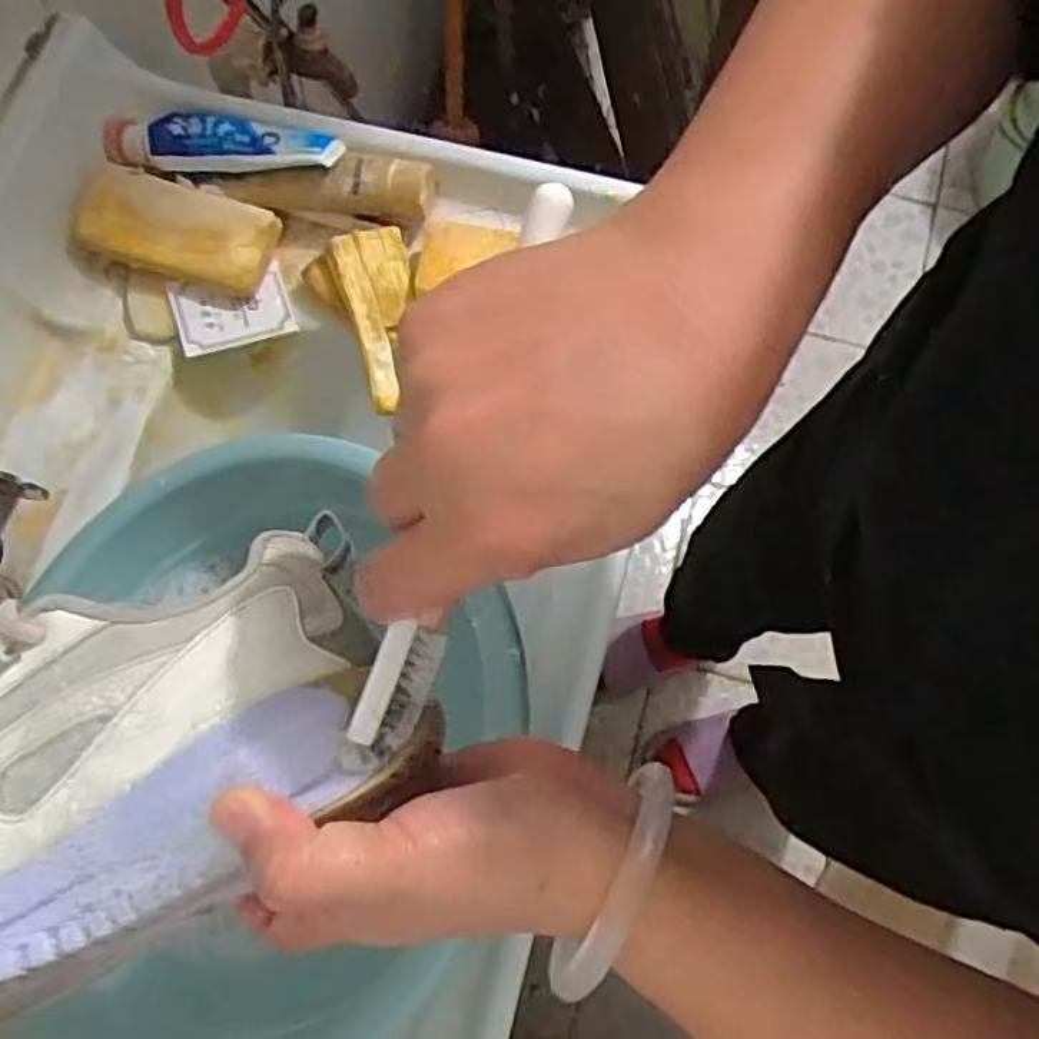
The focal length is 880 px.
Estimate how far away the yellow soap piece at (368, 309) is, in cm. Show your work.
Endpoints: (341, 235), (394, 412)
Actual size ~ 13.0 cm
Apparent size = sqrt((394 - 341)**2 + (412 - 235)**2) = 185 px
Distance from the camera = focal length * actual size / apparent size = 880 * 13.0 / 185 = 61.8 cm
